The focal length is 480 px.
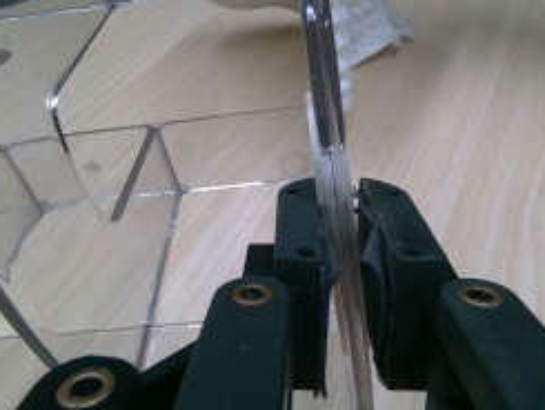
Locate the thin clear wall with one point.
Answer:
(330, 152)

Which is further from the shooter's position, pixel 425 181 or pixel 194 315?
pixel 425 181

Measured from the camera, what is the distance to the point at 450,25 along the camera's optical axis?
0.34m

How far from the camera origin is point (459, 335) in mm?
64

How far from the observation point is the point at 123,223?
0.806 feet

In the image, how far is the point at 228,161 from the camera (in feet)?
0.88

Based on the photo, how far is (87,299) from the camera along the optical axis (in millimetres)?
215

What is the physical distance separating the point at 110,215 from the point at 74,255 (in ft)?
0.09

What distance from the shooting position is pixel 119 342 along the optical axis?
0.644 ft

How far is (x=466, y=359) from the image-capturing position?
6.2 centimetres

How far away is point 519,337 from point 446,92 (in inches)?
9.76

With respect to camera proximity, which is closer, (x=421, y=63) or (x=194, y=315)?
(x=194, y=315)

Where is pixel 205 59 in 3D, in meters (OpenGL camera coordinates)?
(-0.049, 0.109, -0.363)

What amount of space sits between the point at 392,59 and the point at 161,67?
0.17m

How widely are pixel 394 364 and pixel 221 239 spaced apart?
0.15 meters

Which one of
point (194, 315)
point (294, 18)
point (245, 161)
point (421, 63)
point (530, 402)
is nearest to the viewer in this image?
point (530, 402)

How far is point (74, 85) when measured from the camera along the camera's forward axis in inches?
14.29

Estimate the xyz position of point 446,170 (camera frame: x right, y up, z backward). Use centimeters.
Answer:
(8.6, 1.7, -23.5)
